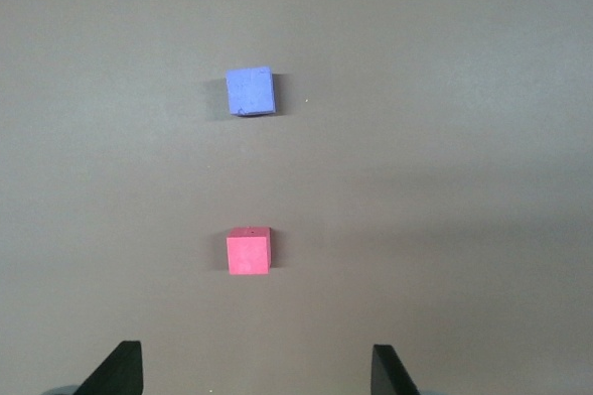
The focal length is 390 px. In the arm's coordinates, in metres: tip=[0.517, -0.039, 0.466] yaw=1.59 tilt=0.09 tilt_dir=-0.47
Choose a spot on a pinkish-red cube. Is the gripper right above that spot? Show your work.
Pinkish-red cube: pixel (249, 251)
Spot straight below the gripper: (288, 208)
Offset right in the picture ≈ -0.059 m
Offset up in the picture ≈ -0.057 m
Picture right, in the arm's axes = (cos(yaw), sin(yaw)) = (cos(1.59), sin(1.59)) = (-0.019, 1.000)
Picture up, in the arm's axes = (-sin(yaw), cos(yaw)) = (-1.000, -0.019)
Move = offset right * picture right + offset up * picture up = -0.059 * (-0.019, 1.000) + (-0.057) * (-1.000, -0.019) = (0.058, -0.058) m
Target = tip + move = (0.517, -0.039) + (0.058, -0.058) = (0.575, -0.097) m
Distance to move = sqrt(0.058^2 + (-0.058)^2) = 0.082 m
Lined up (within 0.02 m)? 0.082 >= 0.02, so no
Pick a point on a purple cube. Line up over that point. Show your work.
Purple cube: pixel (252, 93)
Spot straight below the gripper: (288, 208)
Offset right in the picture ≈ -0.046 m
Offset up in the picture ≈ 0.169 m
Picture right, in the arm's axes = (cos(yaw), sin(yaw)) = (cos(1.59), sin(1.59)) = (-0.019, 1.000)
Picture up, in the arm's axes = (-sin(yaw), cos(yaw)) = (-1.000, -0.019)
Move = offset right * picture right + offset up * picture up = -0.046 * (-0.019, 1.000) + 0.169 * (-1.000, -0.019) = (-0.168, -0.049) m
Target = tip + move = (0.517, -0.039) + (-0.168, -0.049) = (0.349, -0.088) m
Distance to move = sqrt((-0.168)^2 + (-0.049)^2) = 0.175 m
Already lined up (within 0.02 m)? 0.175 >= 0.02, so no
